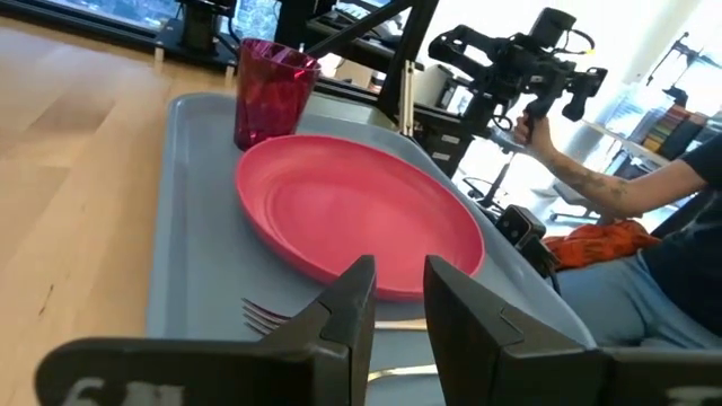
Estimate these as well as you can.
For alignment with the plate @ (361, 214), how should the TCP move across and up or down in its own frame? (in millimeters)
Move the gripper 14 millimeters to the left and 84 millimeters down.
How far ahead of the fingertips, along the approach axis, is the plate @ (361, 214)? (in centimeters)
Still 26.1 centimeters.
